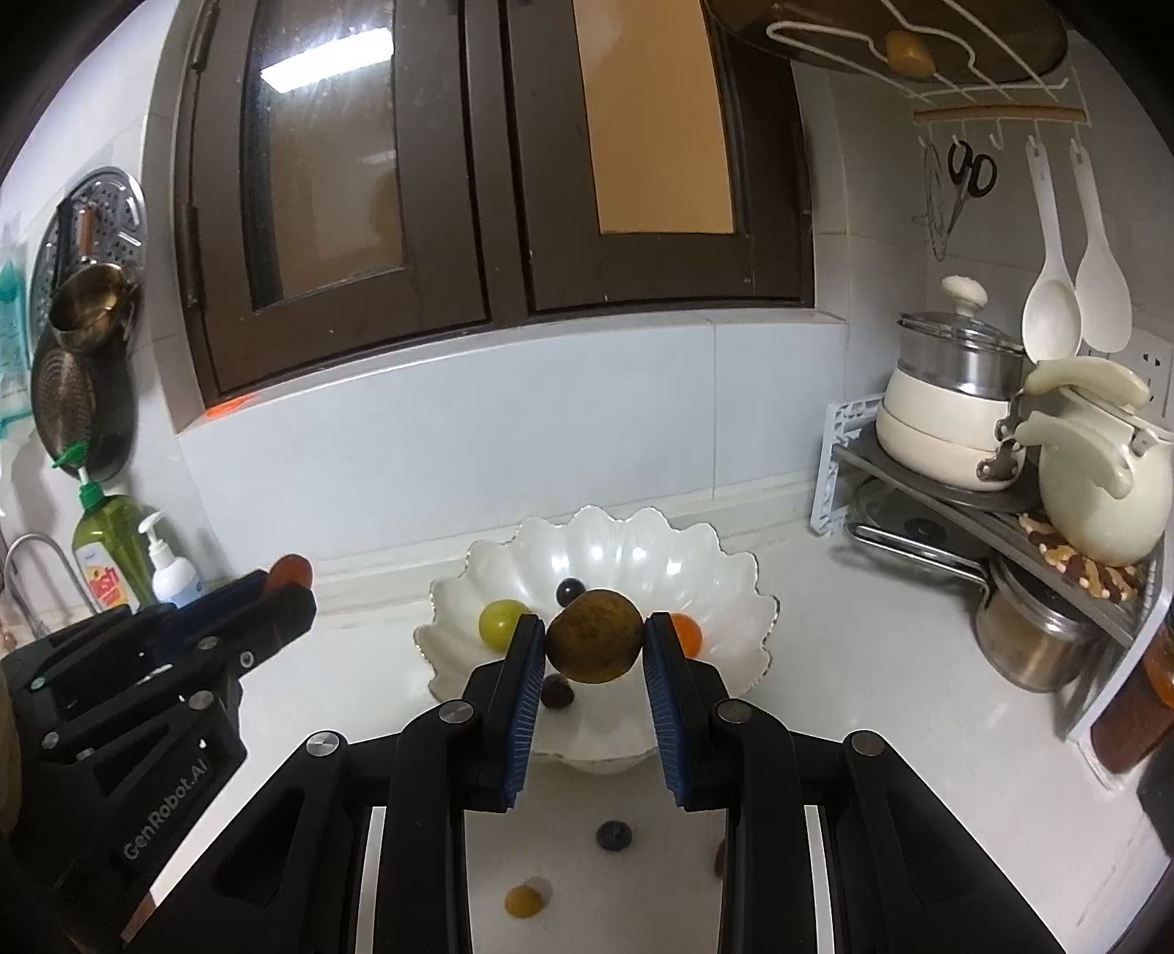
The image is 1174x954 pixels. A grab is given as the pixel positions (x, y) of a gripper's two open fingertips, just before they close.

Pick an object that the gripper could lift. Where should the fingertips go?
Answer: [[580, 842], [648, 832]]

